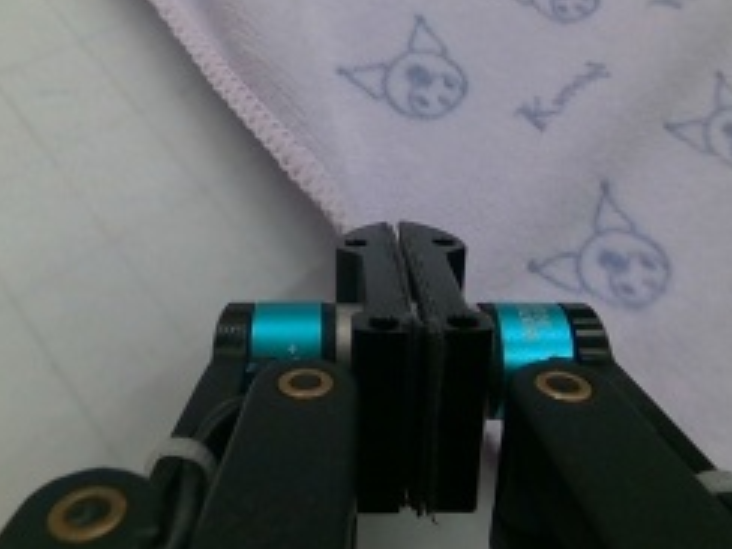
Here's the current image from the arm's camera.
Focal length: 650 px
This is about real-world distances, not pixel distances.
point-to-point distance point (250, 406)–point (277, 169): 2.5 inches.
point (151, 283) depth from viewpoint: 4.5 inches.
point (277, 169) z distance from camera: 4.8 inches.
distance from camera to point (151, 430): 4.1 inches.
